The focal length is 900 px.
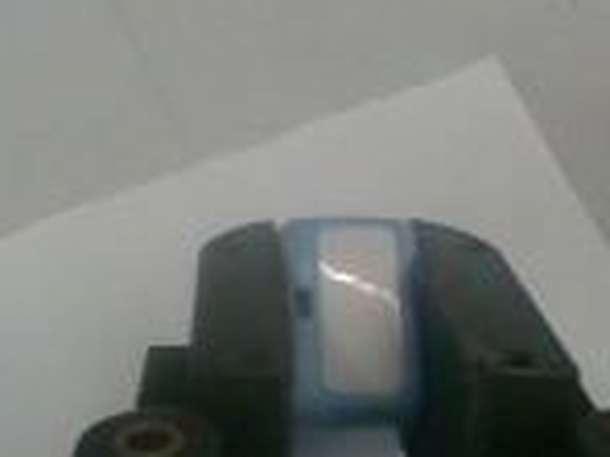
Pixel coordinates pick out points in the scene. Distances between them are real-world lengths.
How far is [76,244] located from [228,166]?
0.097 ft

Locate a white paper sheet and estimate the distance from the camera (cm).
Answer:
(14, 356), 13.6 cm

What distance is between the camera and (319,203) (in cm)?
15.3

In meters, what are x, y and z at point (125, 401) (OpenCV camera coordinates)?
(-0.027, 0.026, 0.134)

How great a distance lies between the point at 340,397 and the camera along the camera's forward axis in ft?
0.292

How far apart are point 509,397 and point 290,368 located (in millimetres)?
19

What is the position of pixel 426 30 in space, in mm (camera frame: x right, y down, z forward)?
(23, -38, 174)

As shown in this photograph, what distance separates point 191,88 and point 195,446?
104 mm

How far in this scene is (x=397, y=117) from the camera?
0.536 feet

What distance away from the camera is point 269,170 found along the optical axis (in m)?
0.156

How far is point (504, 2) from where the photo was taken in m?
0.179

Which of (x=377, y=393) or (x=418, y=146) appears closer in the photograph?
(x=377, y=393)

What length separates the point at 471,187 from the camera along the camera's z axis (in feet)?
0.514

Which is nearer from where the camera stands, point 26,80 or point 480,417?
point 480,417

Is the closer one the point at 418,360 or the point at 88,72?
the point at 418,360

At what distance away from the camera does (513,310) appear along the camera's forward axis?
0.086 m

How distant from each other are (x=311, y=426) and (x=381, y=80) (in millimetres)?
92

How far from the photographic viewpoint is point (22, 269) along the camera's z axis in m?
0.143
